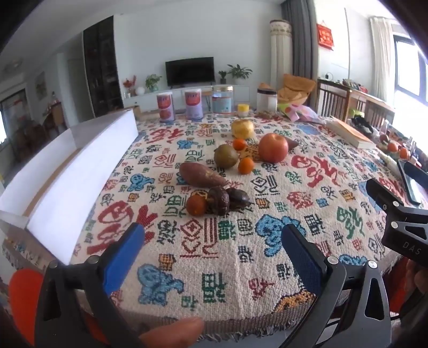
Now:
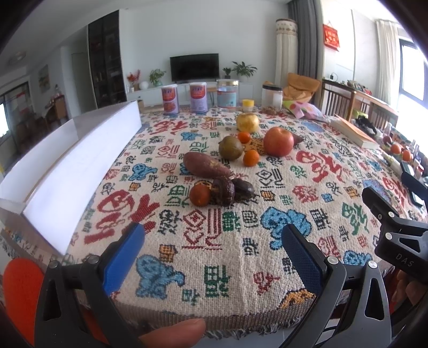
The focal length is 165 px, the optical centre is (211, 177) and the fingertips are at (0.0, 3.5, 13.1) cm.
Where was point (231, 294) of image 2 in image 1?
[227, 299]
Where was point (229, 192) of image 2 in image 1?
[223, 202]
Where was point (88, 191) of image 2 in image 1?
[89, 201]
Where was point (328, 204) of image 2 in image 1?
[322, 209]
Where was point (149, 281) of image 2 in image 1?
[151, 289]
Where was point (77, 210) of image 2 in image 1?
[79, 222]
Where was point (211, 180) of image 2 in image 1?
[207, 189]
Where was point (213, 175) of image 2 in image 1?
[208, 185]
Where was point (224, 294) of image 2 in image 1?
[220, 300]
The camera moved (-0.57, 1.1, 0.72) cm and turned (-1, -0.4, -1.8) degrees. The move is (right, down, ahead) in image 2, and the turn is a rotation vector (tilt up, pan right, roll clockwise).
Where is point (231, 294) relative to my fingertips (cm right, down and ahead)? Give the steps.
In image 1: (227, 299)
Lens distortion: too large to triangulate
Estimated depth: about 13.7 cm
Right of the camera: about 2.0 cm
Down from the camera: about 11.9 cm
From the fingertips = (right, down, depth) - fingertips = (2.0, 11.9, 13.7) - (0.0, 3.5, 13.1) = (2.0, 8.4, 0.6) cm
Between the fingers? no
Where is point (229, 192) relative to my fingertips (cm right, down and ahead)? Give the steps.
In image 1: (223, 202)
Lens distortion: small
With the camera's turn undone = (223, 202) rotated by (1, 0.4, 1.8) degrees = (223, 199)
Shift in y = 199 - 192 = 7 px, too small to triangulate
Estimated depth: about 21.7 cm
Right of the camera = (x - centre x) * depth / focal length = (229 - 211) * 21.7 / 165 = 2.4 cm
Down from the camera = (y - centre y) * depth / focal length = (192 - 177) * 21.7 / 165 = 2.0 cm
From the fingertips = (right, down, depth) - fingertips = (2.4, 2.0, 21.7) - (0.0, 3.5, 13.1) = (2.4, -1.5, 8.6) cm
Between the fingers? no
